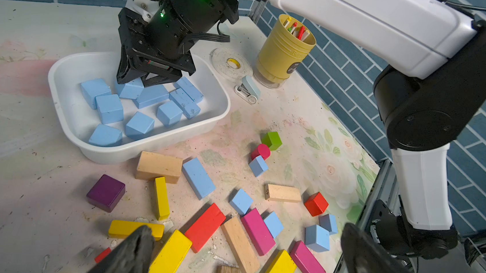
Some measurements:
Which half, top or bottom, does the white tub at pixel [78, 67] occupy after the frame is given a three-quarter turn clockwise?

bottom

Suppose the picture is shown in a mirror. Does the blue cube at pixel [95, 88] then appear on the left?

no

